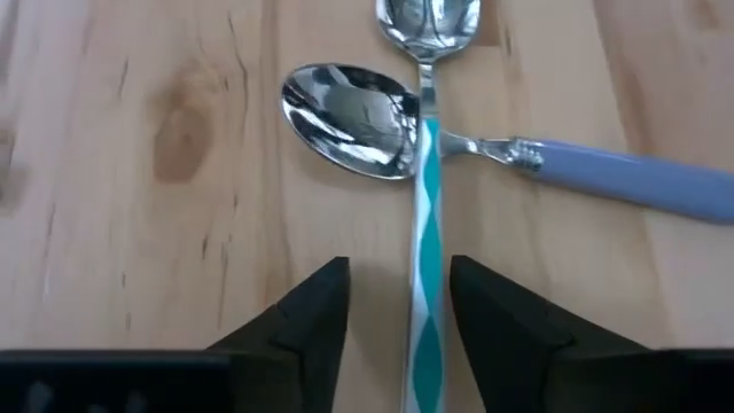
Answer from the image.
fingertip plane to the light blue spoon handle at (686, 189): 1.4 cm.
distance from camera to the teal-and-white striped handle at (424, 380): 8.9 cm.
the light blue spoon handle at (686, 189) left/right of gripper: Right.
